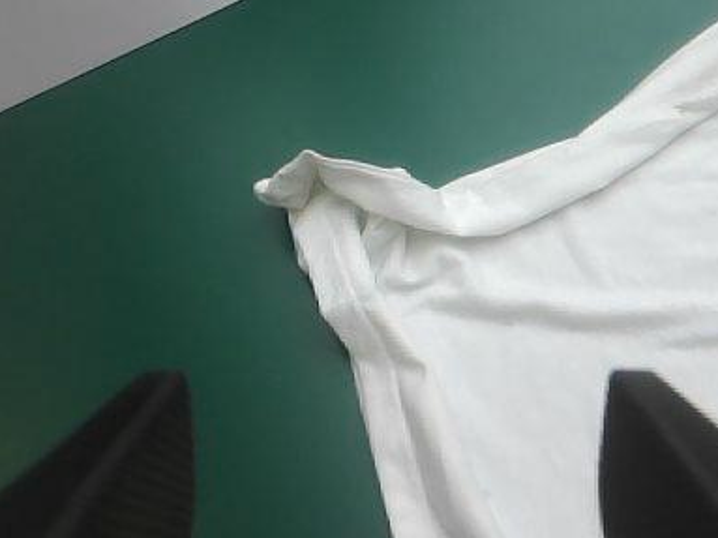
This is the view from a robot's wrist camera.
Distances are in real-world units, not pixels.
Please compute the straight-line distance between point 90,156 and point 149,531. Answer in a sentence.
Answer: A straight line from point 90,156 to point 149,531 would be 568 millimeters long.
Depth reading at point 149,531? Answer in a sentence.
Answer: The distance from the camera to point 149,531 is 104 millimeters.
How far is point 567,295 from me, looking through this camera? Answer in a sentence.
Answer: The distance between the lens and point 567,295 is 503 millimeters.
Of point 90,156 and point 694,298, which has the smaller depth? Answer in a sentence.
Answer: Of point 90,156 and point 694,298, nearest the camera position is point 694,298.
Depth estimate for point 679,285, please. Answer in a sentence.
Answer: Point 679,285 has a depth from the camera of 494 millimeters.
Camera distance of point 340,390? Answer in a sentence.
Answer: From where the picture was taken, point 340,390 is about 512 millimeters away.
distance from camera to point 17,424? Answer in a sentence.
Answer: Along the camera's viewing axis, point 17,424 is 548 millimeters out.
